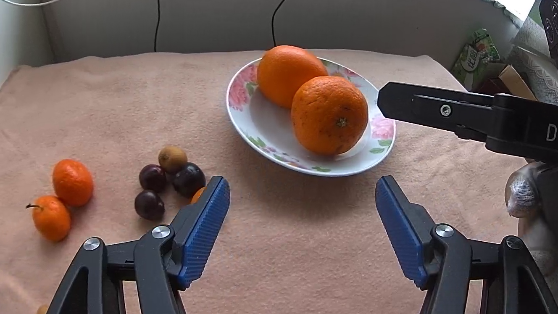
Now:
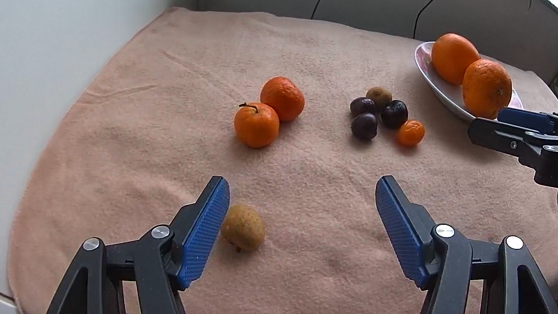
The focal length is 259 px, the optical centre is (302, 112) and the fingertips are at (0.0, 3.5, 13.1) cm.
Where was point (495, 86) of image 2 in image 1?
[332, 117]
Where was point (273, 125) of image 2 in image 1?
[60, 218]
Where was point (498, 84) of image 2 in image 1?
[338, 113]
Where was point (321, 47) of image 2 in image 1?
[131, 94]
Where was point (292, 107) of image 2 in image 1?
[78, 192]
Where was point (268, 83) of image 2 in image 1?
[54, 169]
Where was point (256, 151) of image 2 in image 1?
[58, 244]
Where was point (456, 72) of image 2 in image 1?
[286, 98]
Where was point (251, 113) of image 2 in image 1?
[38, 212]
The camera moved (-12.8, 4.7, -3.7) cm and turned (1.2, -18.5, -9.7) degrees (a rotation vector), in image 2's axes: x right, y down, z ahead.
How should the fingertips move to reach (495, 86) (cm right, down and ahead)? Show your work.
In image 1: (332, 117)
Lens distortion: too large to triangulate
Estimated depth ≈ 23.1 cm
Right of the camera ≈ 21.7 cm
Down from the camera ≈ -2.9 cm
From the fingertips = (right, down, depth) - fingertips = (21.7, -2.9, 23.1) - (0.0, 3.5, 13.1) = (21.7, -6.4, 10.0) cm
Between the fingers? no
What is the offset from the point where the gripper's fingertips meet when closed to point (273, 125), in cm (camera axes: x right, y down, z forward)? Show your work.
In image 1: (60, 218)
Lens distortion: too large to triangulate
Estimated depth ≈ 20.6 cm
Right of the camera = (x - centre x) · depth / focal length = (273 - 302) · 20.6 / 259 = -2.3 cm
Down from the camera = (y - centre y) · depth / focal length = (125 - 112) · 20.6 / 259 = 1.0 cm
From the fingertips = (right, down, depth) - fingertips = (-2.3, 1.0, 20.6) - (0.0, 3.5, 13.1) = (-2.3, -2.5, 7.5) cm
Between the fingers? no
